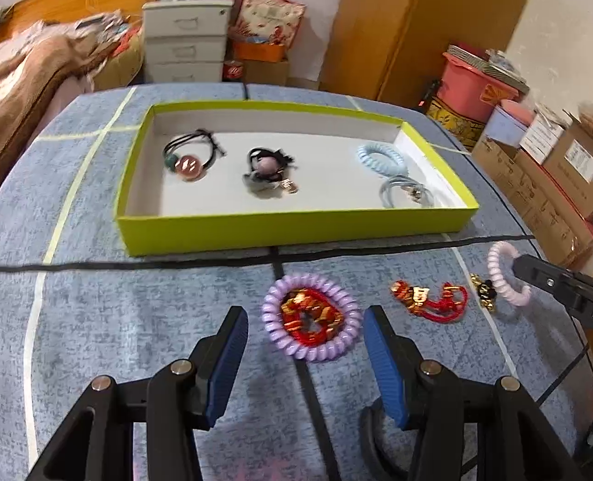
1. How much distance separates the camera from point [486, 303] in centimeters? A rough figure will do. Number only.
18
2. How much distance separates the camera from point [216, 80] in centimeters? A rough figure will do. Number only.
113
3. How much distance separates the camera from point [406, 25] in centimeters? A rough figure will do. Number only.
74
